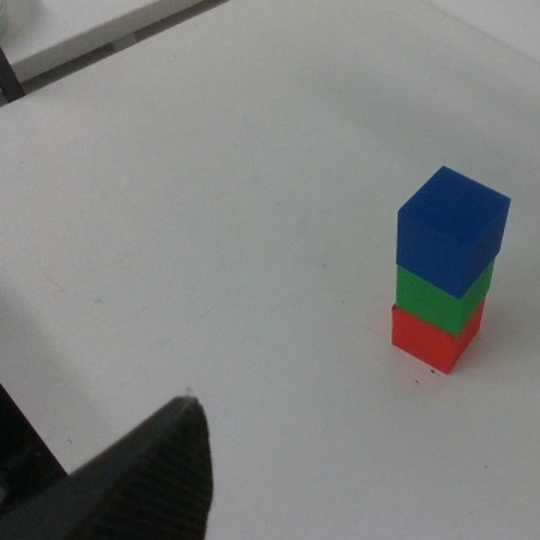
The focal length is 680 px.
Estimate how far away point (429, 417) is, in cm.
48.3
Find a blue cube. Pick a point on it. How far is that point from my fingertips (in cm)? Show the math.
Where the fingertips would meet: at (411, 456), depth: about 11.9 cm
Blue cube: at (450, 225), depth: about 40.0 cm
Forward = object depth - fingertip depth = 40.0 - 11.9 = 28.1 cm
Right of the fingertips: about 4.1 cm
Down from the fingertips: about -6.0 cm
Total distance = sqrt(forward^2 + right^2 + down^2) = sqrt(28.1^2 + 4.1^2 + (-6.0)^2) = 29.0 cm
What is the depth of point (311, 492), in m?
0.446
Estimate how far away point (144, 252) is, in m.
0.569
